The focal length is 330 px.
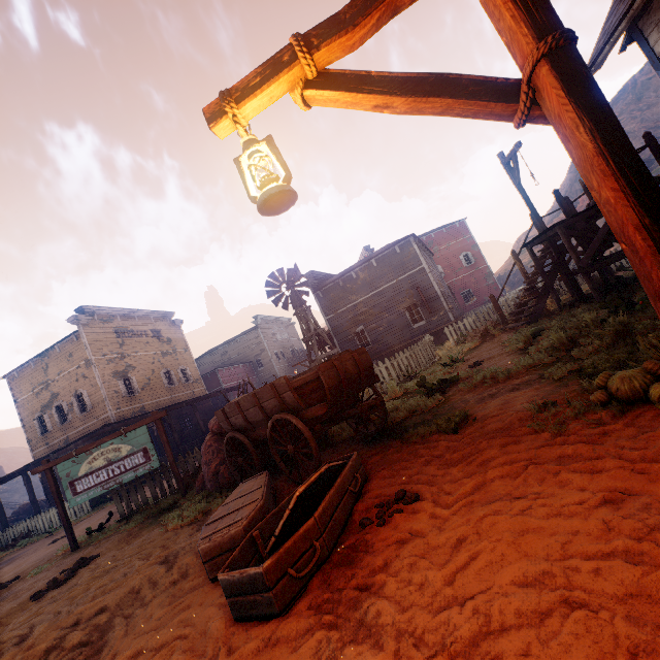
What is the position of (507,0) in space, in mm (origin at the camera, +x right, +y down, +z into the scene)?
(784, -1453, 1455)

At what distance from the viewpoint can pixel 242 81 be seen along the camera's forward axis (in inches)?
71.7

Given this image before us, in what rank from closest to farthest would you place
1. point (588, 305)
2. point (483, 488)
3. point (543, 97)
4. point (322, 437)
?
point (543, 97), point (483, 488), point (322, 437), point (588, 305)

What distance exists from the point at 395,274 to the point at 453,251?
66.0 ft

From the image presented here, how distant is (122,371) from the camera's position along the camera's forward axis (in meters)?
24.2

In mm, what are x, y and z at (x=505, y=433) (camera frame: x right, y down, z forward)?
(1888, 1113, 3543)

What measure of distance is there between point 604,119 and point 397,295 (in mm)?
21026

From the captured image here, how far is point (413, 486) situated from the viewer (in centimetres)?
330

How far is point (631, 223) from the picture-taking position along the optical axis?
1.35m

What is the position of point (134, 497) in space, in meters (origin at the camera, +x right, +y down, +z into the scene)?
(-5.54, 4.75, 9.36)

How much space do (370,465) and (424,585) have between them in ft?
8.26

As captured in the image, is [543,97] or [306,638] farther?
[306,638]

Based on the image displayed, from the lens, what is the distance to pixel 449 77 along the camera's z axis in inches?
65.2

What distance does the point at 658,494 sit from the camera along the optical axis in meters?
1.86

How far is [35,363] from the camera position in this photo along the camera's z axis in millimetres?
23797

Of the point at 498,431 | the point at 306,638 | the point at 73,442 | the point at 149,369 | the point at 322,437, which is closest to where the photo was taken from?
the point at 306,638

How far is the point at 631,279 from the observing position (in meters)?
9.81

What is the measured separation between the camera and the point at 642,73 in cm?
5372

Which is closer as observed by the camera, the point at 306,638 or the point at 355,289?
the point at 306,638

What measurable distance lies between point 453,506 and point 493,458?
2.76ft

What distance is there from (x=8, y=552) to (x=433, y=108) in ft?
71.5

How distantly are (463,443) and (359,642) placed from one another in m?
2.47

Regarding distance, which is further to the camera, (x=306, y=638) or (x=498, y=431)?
(x=498, y=431)
